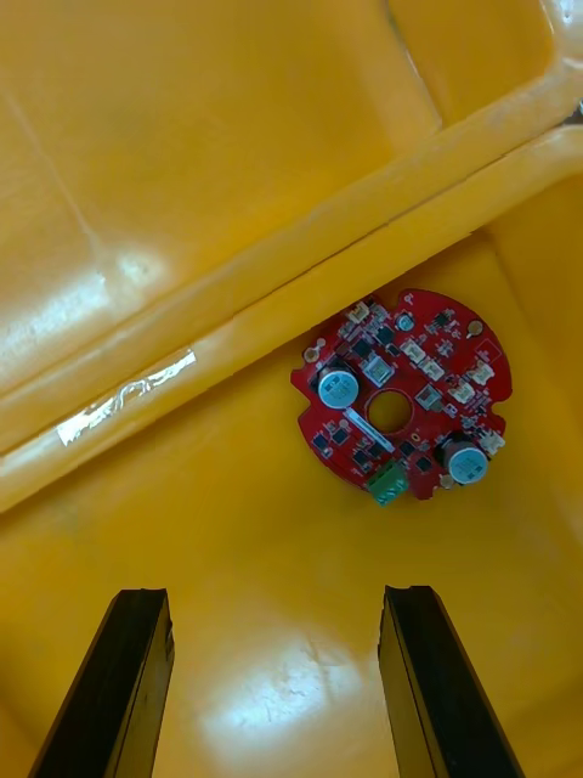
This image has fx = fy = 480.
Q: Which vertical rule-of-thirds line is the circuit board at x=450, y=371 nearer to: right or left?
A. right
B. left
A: A. right
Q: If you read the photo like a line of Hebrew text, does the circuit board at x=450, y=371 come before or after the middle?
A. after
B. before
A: B. before
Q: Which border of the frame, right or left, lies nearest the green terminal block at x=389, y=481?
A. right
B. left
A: A. right
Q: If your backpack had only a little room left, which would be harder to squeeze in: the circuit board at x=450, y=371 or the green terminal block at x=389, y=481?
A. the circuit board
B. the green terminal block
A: A. the circuit board
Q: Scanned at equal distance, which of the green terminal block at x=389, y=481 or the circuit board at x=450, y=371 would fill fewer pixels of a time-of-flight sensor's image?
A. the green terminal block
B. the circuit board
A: A. the green terminal block
